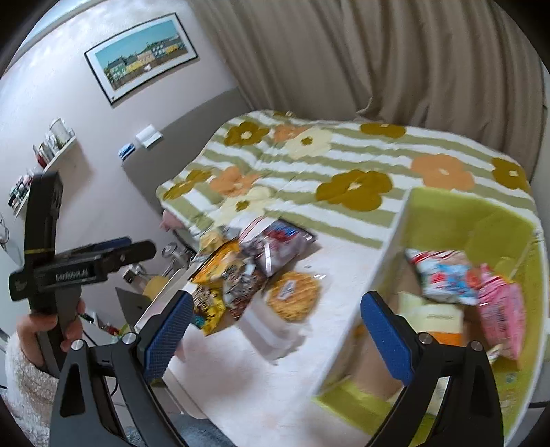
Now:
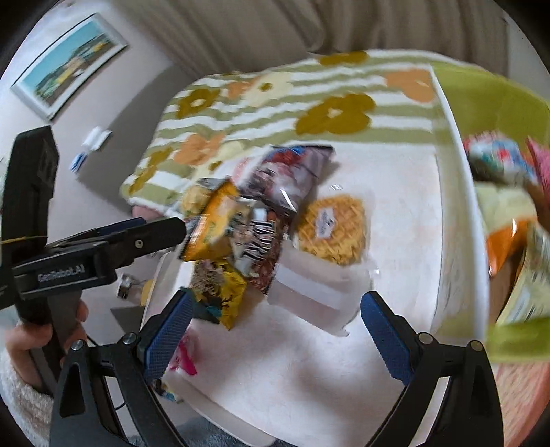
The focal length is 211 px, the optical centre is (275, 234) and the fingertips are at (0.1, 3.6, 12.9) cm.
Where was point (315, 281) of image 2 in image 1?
[264, 325]
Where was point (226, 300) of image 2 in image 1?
[210, 316]
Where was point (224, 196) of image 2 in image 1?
[230, 250]
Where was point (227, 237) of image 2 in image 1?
[221, 279]
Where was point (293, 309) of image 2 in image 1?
[247, 337]
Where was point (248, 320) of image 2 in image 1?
[219, 334]
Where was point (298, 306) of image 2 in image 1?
[251, 336]
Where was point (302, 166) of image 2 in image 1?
[289, 244]
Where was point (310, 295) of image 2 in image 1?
[259, 332]
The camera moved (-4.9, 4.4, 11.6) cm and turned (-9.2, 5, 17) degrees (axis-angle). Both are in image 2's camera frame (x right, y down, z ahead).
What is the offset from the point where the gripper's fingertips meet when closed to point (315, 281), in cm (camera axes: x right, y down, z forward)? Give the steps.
Same point in image 1: (264, 325)
Lens distortion: small
With the camera's turn undone = (264, 325) rotated by (9.2, -5, -17) degrees = (268, 290)
Parallax in x = 268 - 315 = -47 px
Pixels from centre = 268 - 275 = -7 px
Depth = (focal length * move right - pixels from centre * move ahead) / parallax = (211 * (-4.9) - (-7) * 11.6) / (-47) = (-1033.9 - (-81.2)) / (-47) = -952.7 / (-47) = 20.3 cm
Right of the camera = (x - centre x) * depth / focal length = (315 - 275) * 20.3 / 211 = 3.8 cm
Down from the camera = (y - centre y) * depth / focal length = (281 - 234) * 20.3 / 211 = 4.5 cm
Offset = (right, down, depth) - fingertips = (3.8, 4.5, 20.3) - (0.1, 3.6, 12.9) = (3.7, 0.9, 7.4) cm
Would closing now pinch that exact spot? no
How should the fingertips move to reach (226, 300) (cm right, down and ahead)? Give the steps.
Same point in image 1: (210, 316)
Lens distortion: too large to triangulate
Depth ≈ 25.4 cm
Right of the camera ≈ -6.3 cm
Down from the camera ≈ 8.3 cm
Offset = (right, down, depth) - fingertips = (-6.3, 8.3, 25.4) - (0.1, 3.6, 12.9) = (-6.4, 4.7, 12.5) cm
Would closing now pinch that exact spot? no
